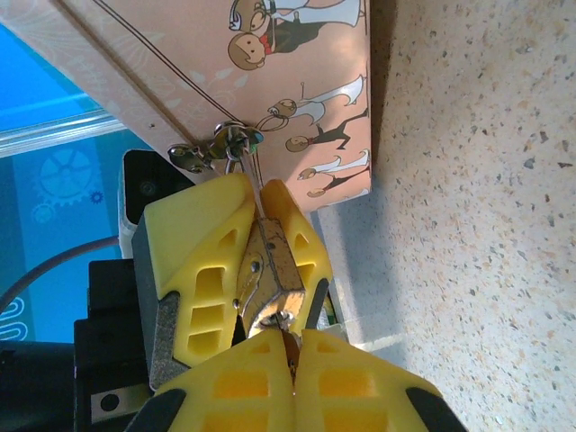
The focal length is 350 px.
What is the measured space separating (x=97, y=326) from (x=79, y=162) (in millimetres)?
824

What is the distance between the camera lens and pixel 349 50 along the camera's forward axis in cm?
11.5

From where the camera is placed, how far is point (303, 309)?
125 mm

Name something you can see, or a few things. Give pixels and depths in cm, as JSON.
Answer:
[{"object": "brass padlock", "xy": [274, 271], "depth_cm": 9.0}, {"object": "dark key", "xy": [290, 350], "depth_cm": 7.9}]

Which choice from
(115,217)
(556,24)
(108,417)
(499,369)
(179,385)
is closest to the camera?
(179,385)

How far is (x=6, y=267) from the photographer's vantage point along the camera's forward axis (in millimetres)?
770

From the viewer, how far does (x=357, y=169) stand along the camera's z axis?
19.4 cm

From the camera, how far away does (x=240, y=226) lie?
0.099 m

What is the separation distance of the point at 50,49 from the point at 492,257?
160 mm

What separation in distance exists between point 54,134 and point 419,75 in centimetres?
89.9

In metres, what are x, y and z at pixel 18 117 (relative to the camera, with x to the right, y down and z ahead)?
(-0.595, -0.225, 0.765)

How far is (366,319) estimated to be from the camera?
37.0cm

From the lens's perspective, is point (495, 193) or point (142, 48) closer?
point (142, 48)

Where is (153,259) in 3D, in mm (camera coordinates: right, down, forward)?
(-40, 12, 102)

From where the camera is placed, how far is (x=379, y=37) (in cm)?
18.1

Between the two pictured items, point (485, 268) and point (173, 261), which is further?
point (485, 268)

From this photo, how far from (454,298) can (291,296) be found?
0.120 metres

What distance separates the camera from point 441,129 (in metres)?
0.149
